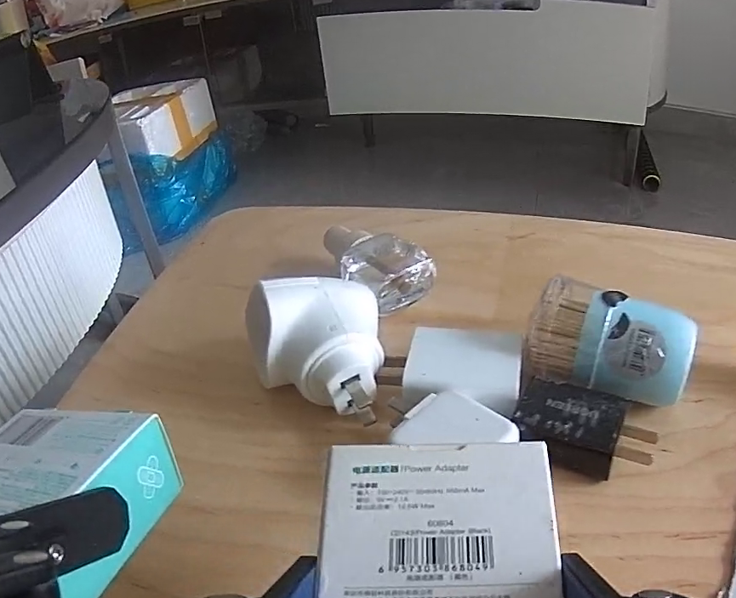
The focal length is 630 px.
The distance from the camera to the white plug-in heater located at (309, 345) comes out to 26.8 centimeters.
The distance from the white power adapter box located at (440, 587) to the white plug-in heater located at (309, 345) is 16.0 centimeters.
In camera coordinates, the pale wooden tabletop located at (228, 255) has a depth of 42.6 centimeters.
